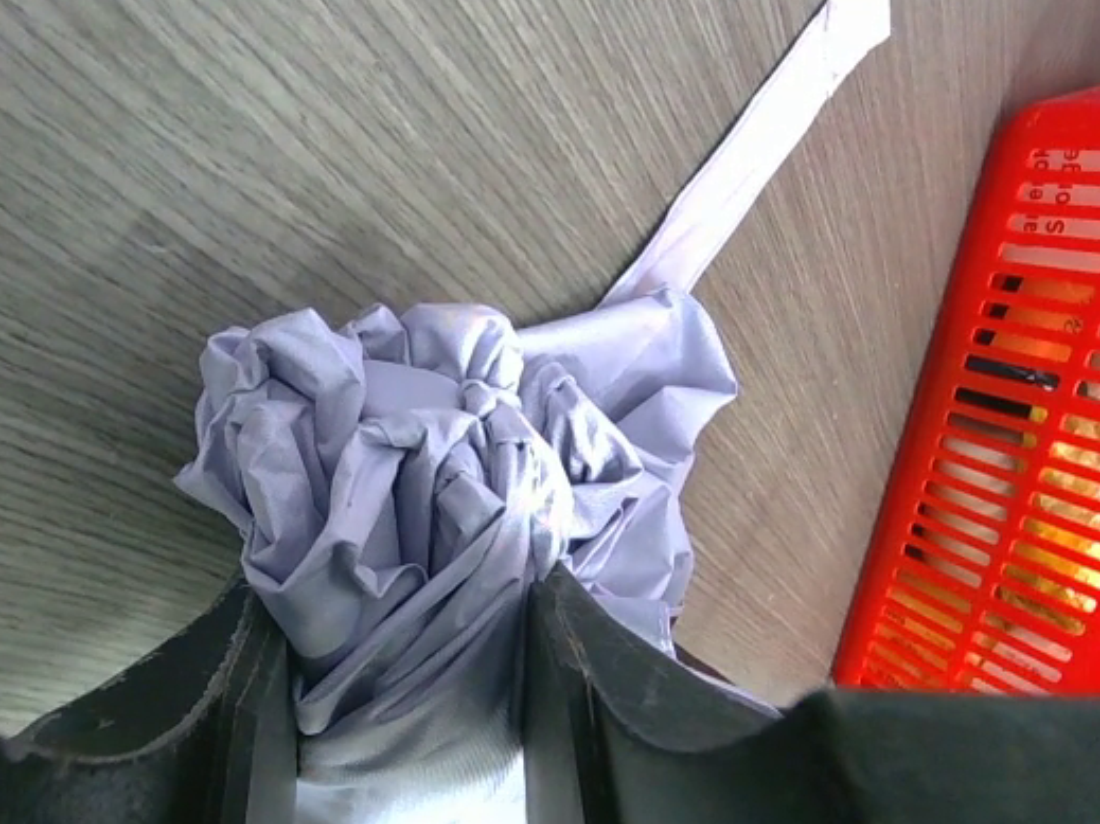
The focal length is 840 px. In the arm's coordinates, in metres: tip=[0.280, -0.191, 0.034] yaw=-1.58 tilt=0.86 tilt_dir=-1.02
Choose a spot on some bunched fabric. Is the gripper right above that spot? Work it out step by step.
Bunched fabric: pixel (410, 464)
Going straight down, the gripper lands at: (323, 518)
Gap right in the image ~ -0.012 m (measured in the arm's xy plane; from this camera angle, the point appears right of the landing spot)
Gap up in the image ~ 0.029 m
Image right, in the arm's axes = (cos(yaw), sin(yaw)) = (cos(-1.58), sin(-1.58)) = (-0.009, -1.000)
Image up, in the arm's axes = (-sin(yaw), cos(yaw)) = (1.000, -0.009)
Move = gap right * image right + gap up * image up = -0.012 * (-0.009, -1.000) + 0.029 * (1.000, -0.009) = (0.029, 0.012) m
Target = tip + move = (0.280, -0.191) + (0.029, 0.012) = (0.309, -0.179) m
Distance to move = sqrt(0.029**2 + 0.012**2) = 0.031 m
Lined up (within 0.02 m)? 0.031 >= 0.02, so no
